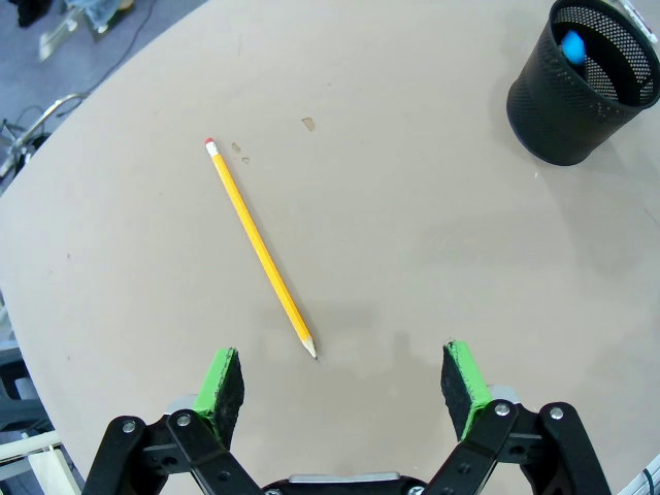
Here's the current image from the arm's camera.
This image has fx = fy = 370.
The range from the camera to the yellow pencil near column 260, row 251 is twenty-five centimetres.
The distance between the lens and the point at column 489, row 169 is twenty-four centimetres.
Between the point at column 489, row 169 and the point at column 22, row 368, the distance is one hundred seventy-four centimetres.
From the lens, the point at column 609, row 25 is about fifteen centimetres away.
Of the point at column 559, row 419 and the point at column 22, row 368, the lower depth value goes to the point at column 559, row 419.
The camera sees the point at column 570, row 129 at a depth of nineteen centimetres.
From the lens, the point at column 196, row 22 is about thirty centimetres away.
The image puts the point at column 530, row 401 at a depth of twenty-two centimetres.
